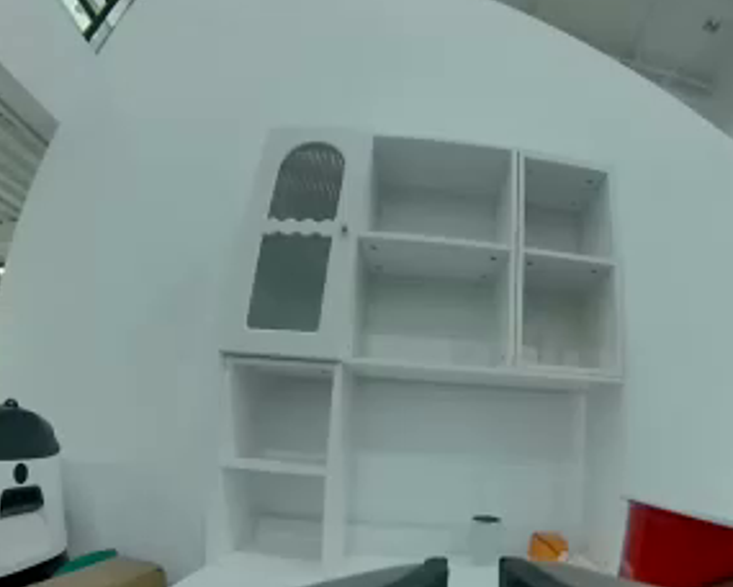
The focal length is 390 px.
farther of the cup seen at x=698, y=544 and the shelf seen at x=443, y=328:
the shelf
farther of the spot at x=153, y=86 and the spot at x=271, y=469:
the spot at x=153, y=86
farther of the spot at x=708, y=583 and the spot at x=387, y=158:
the spot at x=387, y=158
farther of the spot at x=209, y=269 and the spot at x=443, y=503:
the spot at x=209, y=269
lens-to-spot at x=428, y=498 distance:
97.2 cm
